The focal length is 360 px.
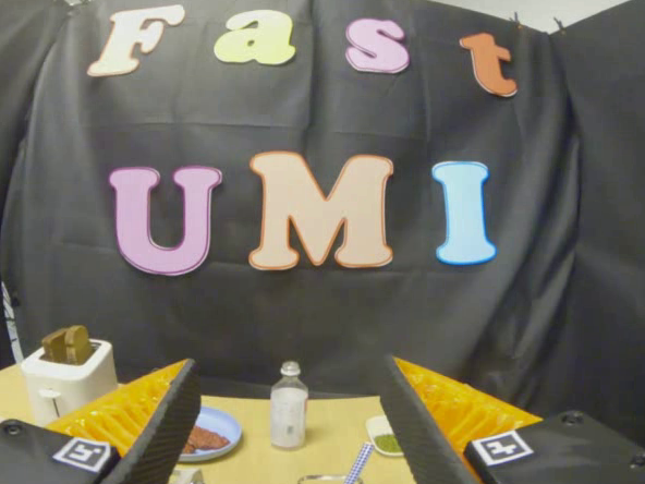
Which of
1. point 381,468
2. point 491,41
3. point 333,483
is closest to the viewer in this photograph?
point 333,483

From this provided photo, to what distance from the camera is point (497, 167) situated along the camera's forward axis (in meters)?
0.966

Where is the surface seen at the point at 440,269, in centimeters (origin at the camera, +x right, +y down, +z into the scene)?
(31.6, 8.7, 91.7)

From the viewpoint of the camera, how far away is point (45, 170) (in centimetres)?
80.6

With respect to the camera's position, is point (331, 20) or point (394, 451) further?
point (331, 20)

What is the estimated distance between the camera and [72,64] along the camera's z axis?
81.3cm

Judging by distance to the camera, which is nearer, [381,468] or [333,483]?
[333,483]

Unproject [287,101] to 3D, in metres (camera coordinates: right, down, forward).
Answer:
(-0.092, -0.439, 0.905)

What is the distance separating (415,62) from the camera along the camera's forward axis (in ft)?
3.136

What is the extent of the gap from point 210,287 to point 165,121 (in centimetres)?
53.3

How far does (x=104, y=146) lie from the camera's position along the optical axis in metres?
0.837

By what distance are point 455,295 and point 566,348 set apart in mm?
484

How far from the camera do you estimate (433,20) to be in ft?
3.230

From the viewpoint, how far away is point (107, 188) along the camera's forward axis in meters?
0.839

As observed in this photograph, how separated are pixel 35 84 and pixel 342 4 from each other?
111.2 centimetres

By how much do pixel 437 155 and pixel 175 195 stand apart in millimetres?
728

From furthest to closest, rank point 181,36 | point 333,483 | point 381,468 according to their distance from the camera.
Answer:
point 181,36 > point 381,468 > point 333,483

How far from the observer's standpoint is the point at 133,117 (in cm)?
85.0

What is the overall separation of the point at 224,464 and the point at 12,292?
2.964 ft

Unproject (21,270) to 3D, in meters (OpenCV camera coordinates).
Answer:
(-0.907, 0.118, 0.796)

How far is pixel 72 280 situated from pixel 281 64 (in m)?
0.931

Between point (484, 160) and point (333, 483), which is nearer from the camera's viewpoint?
point (333, 483)

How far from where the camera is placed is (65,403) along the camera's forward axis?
0.399 m
